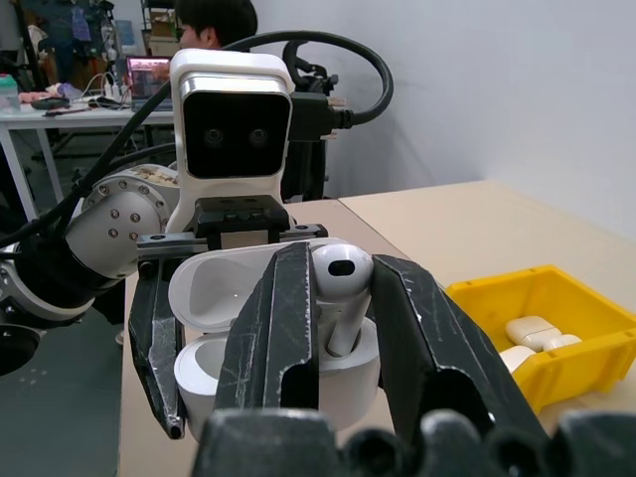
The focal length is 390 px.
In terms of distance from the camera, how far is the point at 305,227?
7.33 inches

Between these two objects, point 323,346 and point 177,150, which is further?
point 177,150

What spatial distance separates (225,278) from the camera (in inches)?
4.70

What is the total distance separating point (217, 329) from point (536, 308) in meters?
0.435

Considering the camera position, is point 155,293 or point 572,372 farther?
point 572,372

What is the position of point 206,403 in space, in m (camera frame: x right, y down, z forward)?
(-0.025, 0.039, 0.091)

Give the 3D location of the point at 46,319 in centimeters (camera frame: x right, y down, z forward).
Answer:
(-18.1, 5.6, 26.2)

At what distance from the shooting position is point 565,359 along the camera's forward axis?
310 millimetres

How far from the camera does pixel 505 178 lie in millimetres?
843

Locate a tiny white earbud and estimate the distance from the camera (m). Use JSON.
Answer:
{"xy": [342, 273], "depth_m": 0.091}

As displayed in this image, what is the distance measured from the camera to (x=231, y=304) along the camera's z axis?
0.118 m

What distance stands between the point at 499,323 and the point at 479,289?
63mm

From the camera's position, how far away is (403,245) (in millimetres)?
622

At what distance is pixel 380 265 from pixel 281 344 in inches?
1.46

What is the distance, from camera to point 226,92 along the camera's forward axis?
0.139 m

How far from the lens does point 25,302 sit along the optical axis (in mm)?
244

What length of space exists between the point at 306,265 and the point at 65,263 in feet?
0.730

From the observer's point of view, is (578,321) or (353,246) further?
(578,321)
